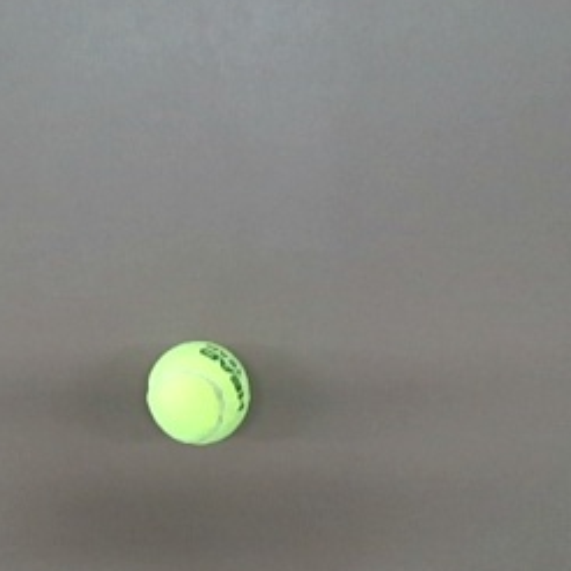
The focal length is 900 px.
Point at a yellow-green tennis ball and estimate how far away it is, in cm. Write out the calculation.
Location: (196, 381)
Edges: (147, 393), (249, 393)
Span in the image = 249 − 147 = 102 px
Physical span ≈ 6.5 cm
Distance = focal length × physical span / span in the image = 900 × 6.5 / 102 = 57.4 cm
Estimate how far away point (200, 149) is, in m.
0.58
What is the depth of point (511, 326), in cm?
60.4
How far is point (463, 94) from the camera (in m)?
0.57
